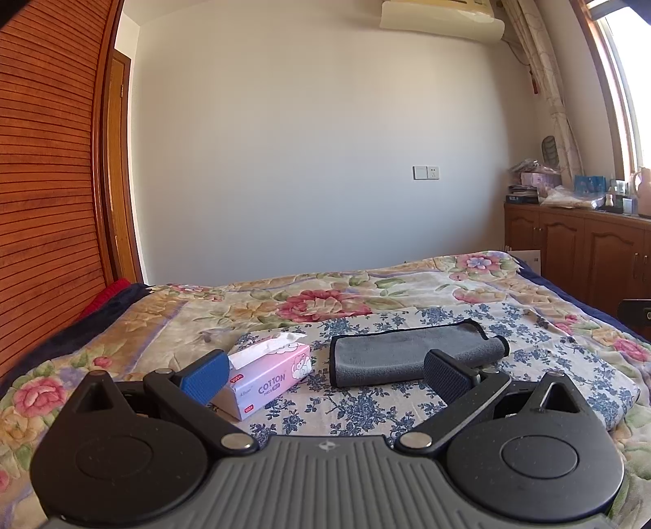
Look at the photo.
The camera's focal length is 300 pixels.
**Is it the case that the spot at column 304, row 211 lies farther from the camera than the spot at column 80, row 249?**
yes

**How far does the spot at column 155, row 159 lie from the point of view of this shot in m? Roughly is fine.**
1.6 m

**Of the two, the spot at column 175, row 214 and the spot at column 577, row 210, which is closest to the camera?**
the spot at column 577, row 210

